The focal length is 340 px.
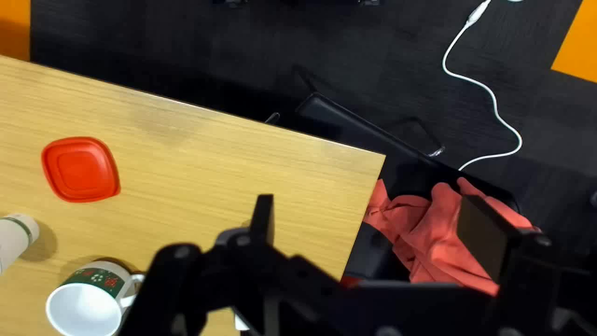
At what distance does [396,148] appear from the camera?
2.796ft

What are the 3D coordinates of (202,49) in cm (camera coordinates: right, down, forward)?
(-36.3, -44.2, 125.7)

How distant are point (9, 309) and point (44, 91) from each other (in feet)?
1.477

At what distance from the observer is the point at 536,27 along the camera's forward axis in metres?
1.251

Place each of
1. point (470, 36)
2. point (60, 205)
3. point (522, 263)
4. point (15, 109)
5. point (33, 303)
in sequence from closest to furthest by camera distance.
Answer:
point (522, 263)
point (15, 109)
point (60, 205)
point (33, 303)
point (470, 36)

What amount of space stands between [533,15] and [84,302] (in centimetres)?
158.8

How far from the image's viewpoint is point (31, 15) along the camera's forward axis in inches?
48.01

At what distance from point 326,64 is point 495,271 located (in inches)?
48.38

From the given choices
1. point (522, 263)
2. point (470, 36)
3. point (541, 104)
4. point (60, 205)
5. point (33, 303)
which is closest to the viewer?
point (522, 263)

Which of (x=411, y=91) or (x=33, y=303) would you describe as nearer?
(x=33, y=303)

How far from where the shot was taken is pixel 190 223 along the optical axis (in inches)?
24.55

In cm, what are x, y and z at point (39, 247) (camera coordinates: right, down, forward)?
(-47.9, 14.3, 62.8)

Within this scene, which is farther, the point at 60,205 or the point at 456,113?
the point at 456,113

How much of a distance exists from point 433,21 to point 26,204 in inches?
51.10

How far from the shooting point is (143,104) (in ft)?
1.810

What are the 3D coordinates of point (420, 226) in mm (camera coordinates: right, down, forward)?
(253, 121, 725)

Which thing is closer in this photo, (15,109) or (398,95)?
(15,109)

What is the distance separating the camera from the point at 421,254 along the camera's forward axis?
0.725 metres

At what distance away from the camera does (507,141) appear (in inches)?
55.02

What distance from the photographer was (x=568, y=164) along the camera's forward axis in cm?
143.1

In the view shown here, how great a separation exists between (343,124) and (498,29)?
0.843m

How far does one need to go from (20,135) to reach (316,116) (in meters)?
0.569

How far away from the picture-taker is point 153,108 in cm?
55.4
